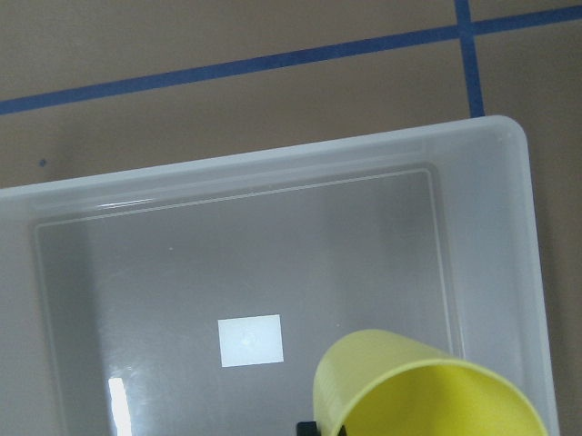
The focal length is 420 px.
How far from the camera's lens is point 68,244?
11.52 inches

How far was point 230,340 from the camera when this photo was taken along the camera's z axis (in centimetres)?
29.6

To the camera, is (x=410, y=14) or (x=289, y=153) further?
(x=410, y=14)

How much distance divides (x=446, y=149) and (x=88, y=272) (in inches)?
10.14

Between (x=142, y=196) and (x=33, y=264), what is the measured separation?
0.090 m

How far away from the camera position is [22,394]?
294 millimetres

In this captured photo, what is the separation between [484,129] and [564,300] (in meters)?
0.165

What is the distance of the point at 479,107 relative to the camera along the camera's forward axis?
294 mm

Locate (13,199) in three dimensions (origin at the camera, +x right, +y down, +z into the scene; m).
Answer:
(-0.146, -0.011, 0.221)

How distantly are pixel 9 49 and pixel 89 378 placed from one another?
0.234 meters

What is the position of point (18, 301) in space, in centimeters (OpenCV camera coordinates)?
(-18.9, 5.6, 29.2)

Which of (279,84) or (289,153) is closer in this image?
(289,153)

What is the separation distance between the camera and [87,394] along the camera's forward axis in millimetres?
296

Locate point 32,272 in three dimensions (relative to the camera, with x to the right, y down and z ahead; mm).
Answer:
(-180, 36, 292)

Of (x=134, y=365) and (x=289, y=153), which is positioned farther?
(x=134, y=365)

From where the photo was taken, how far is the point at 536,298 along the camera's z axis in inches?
8.54

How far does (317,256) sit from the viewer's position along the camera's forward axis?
0.296m

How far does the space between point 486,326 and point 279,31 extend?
0.797ft

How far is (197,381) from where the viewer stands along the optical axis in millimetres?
298

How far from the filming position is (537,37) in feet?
0.962

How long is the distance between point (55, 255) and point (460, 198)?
0.280m
